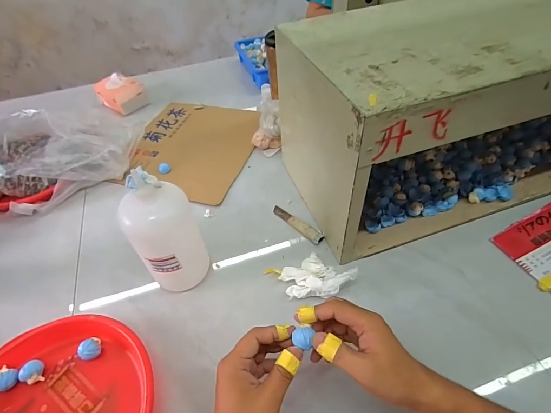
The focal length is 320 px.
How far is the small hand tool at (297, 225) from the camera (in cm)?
60.0
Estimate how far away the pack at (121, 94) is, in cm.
90.9
